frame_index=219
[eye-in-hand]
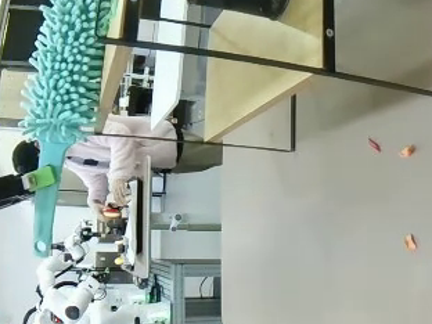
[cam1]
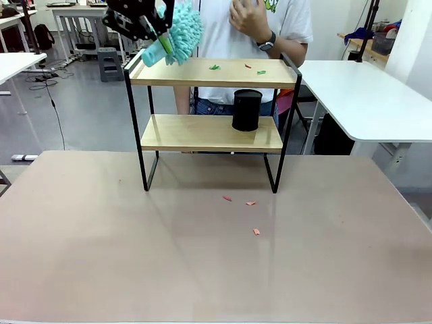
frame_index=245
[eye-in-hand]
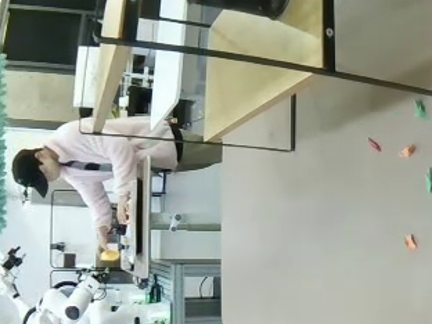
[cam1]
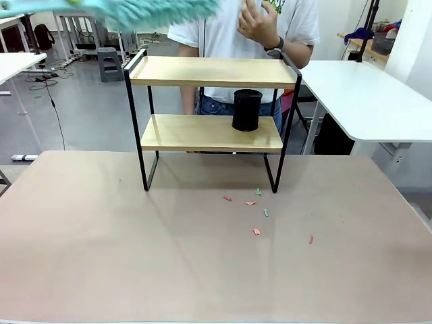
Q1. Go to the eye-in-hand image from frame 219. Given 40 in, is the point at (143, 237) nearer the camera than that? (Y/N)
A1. N

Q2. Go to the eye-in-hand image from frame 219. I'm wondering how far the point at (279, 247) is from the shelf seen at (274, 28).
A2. 18.2 in

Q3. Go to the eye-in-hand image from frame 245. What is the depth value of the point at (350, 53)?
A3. 27.2 in

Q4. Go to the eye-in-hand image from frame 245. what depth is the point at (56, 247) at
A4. 222.0 in

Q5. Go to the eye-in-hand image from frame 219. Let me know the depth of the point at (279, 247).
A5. 35.1 in

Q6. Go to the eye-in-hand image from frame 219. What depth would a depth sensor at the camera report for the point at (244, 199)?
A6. 42.4 in

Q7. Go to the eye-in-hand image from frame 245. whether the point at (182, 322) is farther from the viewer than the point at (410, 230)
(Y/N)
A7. Y

